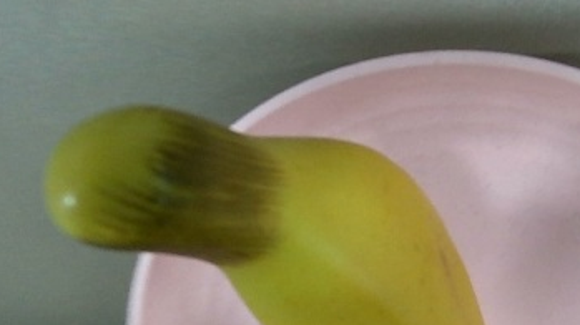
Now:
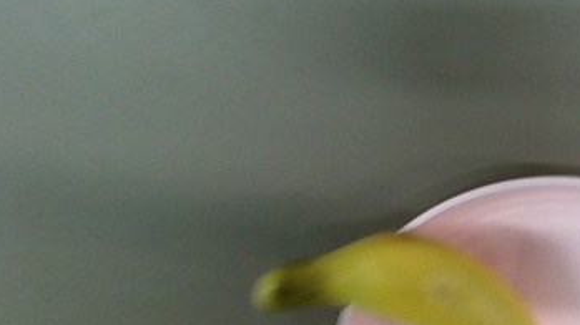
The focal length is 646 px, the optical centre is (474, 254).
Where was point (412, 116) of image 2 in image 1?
[196, 33]
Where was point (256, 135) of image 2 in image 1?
out of view
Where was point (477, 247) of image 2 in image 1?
hidden
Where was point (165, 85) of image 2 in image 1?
out of view
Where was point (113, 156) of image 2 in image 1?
out of view
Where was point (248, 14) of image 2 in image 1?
out of view
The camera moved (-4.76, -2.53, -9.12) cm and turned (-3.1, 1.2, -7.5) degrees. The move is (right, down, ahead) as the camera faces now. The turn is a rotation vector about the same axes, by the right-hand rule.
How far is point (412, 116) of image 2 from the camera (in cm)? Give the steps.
Match in image 1: (196, 33)
Lens distortion: small
With the camera's turn undone = (196, 33) rotated by (3.1, -1.2, 7.5) degrees = (208, -46)
Shift in x = 208 - 412 = -204 px
Pixels from centre = 208 - 474 = -266 px
Depth = (focal length * move right - pixels from centre * move ahead) / shift = (646 * (-4.76) - (-266) * (-9.12)) / (-204) = (-3074.96 - 2425.92) / (-204) = -5500.88 / (-204) = 27.0 cm
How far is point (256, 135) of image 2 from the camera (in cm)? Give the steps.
Match in image 1: out of view, so can't triangulate
Depth by eye: about 28.2 cm
